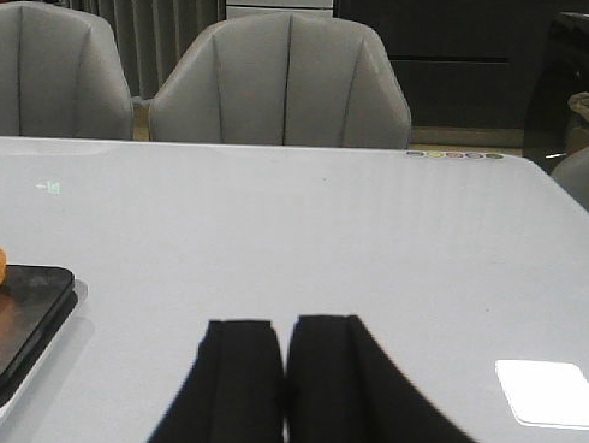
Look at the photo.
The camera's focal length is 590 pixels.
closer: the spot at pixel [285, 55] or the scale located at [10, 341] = the scale located at [10, 341]
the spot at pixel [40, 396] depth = 379 mm
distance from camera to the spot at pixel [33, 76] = 1140 mm
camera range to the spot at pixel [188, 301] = 489 mm
